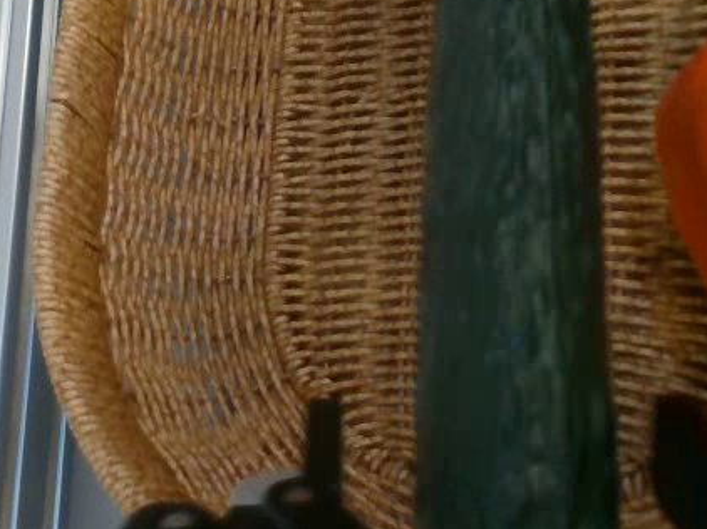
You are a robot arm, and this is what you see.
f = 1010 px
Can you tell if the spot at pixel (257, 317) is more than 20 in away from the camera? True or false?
False.
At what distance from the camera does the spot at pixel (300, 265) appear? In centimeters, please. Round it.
35 cm.
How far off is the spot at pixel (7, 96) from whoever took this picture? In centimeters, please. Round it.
46 cm.
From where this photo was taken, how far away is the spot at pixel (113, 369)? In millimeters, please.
334 mm.
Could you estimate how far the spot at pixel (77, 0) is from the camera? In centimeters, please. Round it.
35 cm.
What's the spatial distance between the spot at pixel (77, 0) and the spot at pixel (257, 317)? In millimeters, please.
128 mm.
